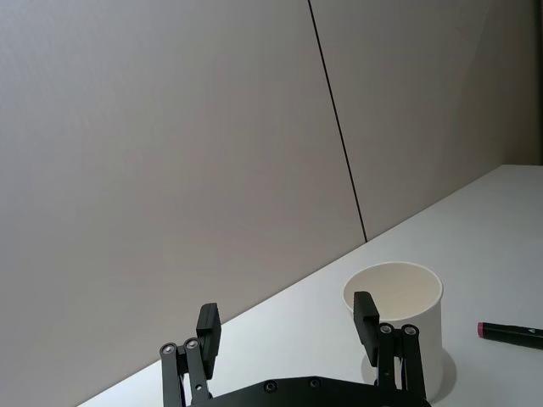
how far away is the surface at (x=130, y=209) from the camera in this shot
(Unit: cm) No need to be exact. Write numbers in words.
Forty-three centimetres
how far away is the surface at (x=469, y=255) from the camera in this shot
(Unit: cm) No need to be exact. Write numbers in words.
Forty-nine centimetres
how far away is the marker at (x=509, y=333) from the camera in this shot
(Unit: cm) No need to be exact. Write numbers in words.
Thirty-three centimetres
how far away is the surface at (x=185, y=333) from the camera in this shot
(Unit: cm) No need to be exact. Write numbers in words.
Forty-nine centimetres
how far away is the surface at (x=445, y=281) from the camera in this shot
(Unit: cm) No need to be exact. Write numbers in words.
Forty-five centimetres
how far away is the surface at (x=237, y=16) from the camera in this shot
(Unit: cm) No need to be exact. Write numbers in words.
Forty-five centimetres
Work out how far the surface at (x=152, y=29) is from the camera's viewpoint. (Unit: cm) No need to be exact. Write numbers in words.
Forty-one centimetres
Quick sanity check: the surface at (x=335, y=166) more than 25 centimetres out from the camera? True or false?
True
